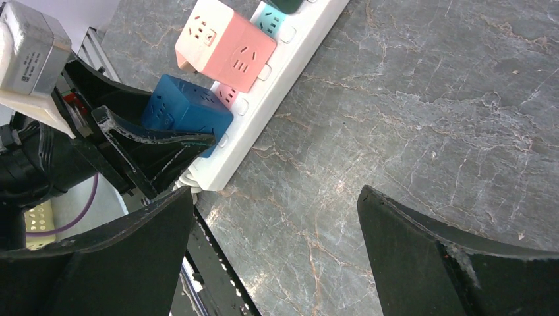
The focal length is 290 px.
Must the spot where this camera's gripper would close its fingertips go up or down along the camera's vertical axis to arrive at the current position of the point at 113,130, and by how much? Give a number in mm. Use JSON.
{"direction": "up", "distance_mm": 37}

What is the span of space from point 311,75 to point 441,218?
0.173m

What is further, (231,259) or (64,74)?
(231,259)

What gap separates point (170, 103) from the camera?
26.8 centimetres

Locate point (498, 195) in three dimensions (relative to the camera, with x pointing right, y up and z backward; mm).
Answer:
(148, -24, -190)

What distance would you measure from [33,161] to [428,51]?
315 millimetres

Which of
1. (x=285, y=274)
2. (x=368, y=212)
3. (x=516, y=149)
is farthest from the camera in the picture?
(x=285, y=274)

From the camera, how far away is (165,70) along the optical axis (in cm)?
44.2

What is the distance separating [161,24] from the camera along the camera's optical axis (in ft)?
1.524

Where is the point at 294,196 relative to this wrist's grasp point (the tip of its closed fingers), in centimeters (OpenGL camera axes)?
(1.8, -2.0, -13.2)

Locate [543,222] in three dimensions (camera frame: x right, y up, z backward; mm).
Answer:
(165, -40, -176)

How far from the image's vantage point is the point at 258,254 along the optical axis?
30.0 centimetres

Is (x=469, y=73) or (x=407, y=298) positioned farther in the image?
(x=469, y=73)

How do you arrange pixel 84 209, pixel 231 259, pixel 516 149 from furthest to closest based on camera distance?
pixel 84 209, pixel 231 259, pixel 516 149

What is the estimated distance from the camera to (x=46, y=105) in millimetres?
174

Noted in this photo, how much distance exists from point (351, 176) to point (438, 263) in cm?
17.8

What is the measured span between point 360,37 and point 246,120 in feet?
0.437

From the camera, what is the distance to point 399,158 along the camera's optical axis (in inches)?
9.03

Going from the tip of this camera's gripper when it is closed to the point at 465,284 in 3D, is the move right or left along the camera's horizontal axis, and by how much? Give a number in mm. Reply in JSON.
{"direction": "right", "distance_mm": 44}

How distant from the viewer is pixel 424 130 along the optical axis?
8.70 inches

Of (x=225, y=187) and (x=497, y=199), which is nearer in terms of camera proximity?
(x=497, y=199)

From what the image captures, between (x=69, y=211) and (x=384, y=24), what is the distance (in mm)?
666

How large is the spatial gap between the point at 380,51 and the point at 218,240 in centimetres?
26.3

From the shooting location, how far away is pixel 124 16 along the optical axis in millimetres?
548

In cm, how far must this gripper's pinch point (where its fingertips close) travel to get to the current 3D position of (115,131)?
12.6

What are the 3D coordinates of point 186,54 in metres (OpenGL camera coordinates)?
(-0.084, 0.096, -0.261)

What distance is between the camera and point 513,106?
19.1cm
